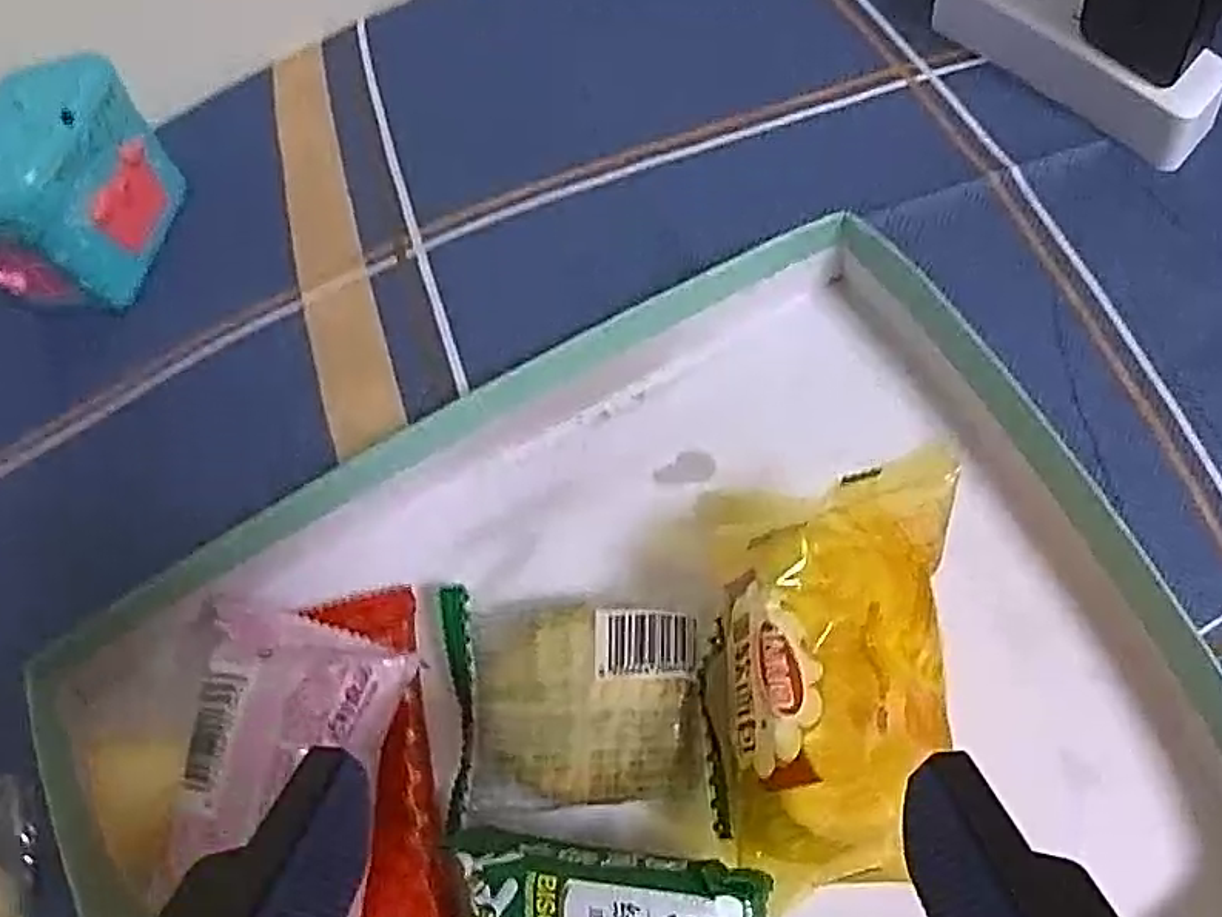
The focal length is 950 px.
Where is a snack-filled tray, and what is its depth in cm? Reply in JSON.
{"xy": [812, 359], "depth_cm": 28.1}
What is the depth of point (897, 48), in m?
0.33
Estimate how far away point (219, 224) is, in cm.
35.1
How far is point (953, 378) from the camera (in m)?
0.26
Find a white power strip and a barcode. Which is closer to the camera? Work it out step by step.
White power strip: pixel (1010, 3), depth ≈ 29.8 cm
Barcode: pixel (632, 644), depth ≈ 23.2 cm
Comparison: 23.2 < 29.8
Closer: barcode
